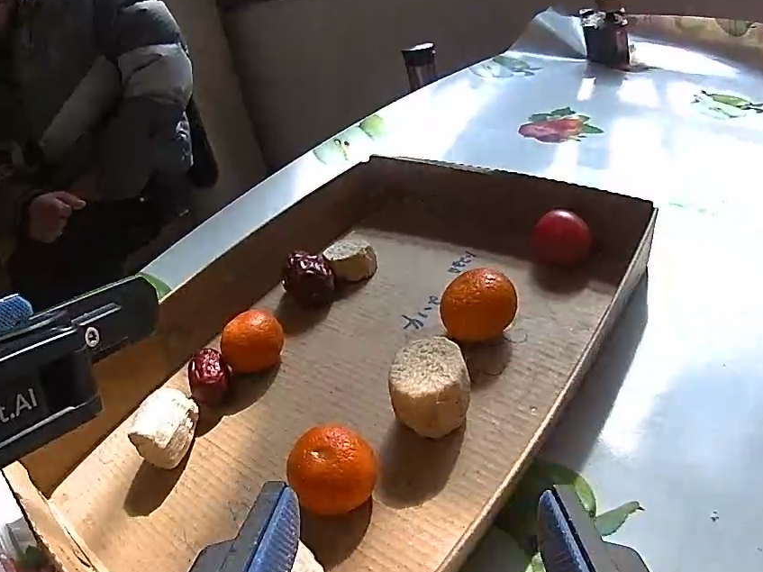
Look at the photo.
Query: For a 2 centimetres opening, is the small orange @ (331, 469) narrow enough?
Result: no
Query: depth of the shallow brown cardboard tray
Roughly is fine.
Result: That's 21 centimetres.
